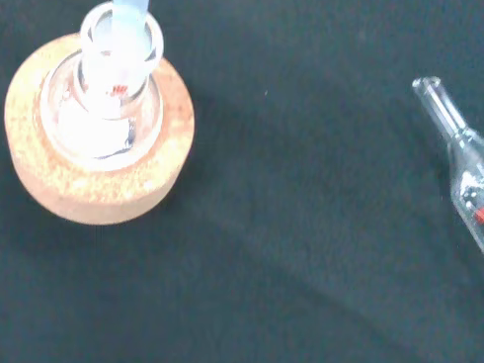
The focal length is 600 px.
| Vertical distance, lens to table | 25.5 centimetres |
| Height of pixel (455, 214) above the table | 0.0 centimetres |
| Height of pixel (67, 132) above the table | 3.6 centimetres |
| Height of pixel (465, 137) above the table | 1.6 centimetres |
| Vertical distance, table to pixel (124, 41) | 8.8 centimetres |
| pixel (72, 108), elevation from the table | 4.4 centimetres |
